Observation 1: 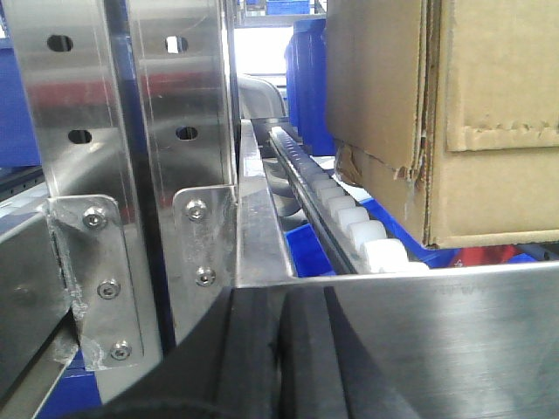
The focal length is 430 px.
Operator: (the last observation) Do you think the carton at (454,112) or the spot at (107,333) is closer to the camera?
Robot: the carton at (454,112)
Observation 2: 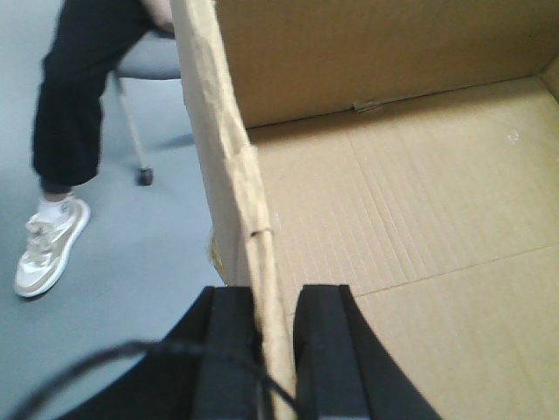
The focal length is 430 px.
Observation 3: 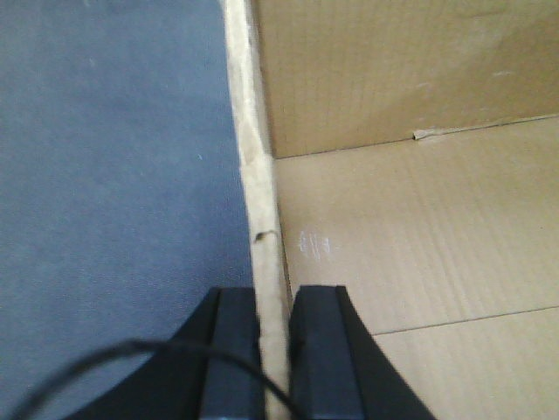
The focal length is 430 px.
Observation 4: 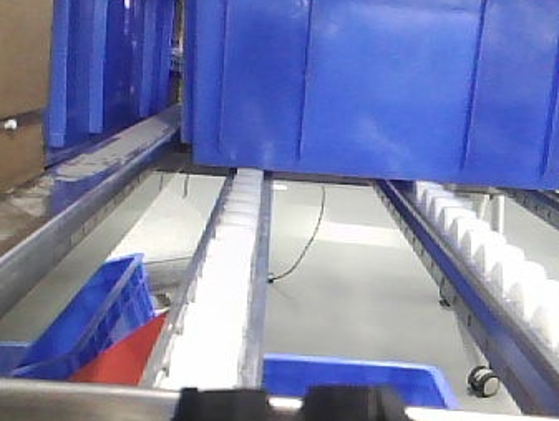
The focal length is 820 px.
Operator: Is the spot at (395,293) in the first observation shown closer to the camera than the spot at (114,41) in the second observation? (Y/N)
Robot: Y
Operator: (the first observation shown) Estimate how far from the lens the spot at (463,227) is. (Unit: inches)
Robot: around 10.1 inches
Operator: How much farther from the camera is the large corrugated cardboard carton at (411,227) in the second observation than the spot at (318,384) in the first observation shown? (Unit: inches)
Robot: 10.1 inches
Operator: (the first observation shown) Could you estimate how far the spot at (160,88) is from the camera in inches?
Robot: around 9.3 inches
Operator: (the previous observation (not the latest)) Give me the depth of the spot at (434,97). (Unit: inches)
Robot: around 11.4 inches
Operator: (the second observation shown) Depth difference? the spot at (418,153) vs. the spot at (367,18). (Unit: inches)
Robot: around 3.2 inches
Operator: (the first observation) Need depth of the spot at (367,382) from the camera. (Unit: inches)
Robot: around 2.6 inches
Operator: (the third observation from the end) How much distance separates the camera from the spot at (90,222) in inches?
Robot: around 45.3 inches
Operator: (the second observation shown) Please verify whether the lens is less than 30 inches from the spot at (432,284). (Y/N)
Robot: Y
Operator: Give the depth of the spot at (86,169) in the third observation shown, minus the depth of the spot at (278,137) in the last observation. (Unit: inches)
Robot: -6.2 inches
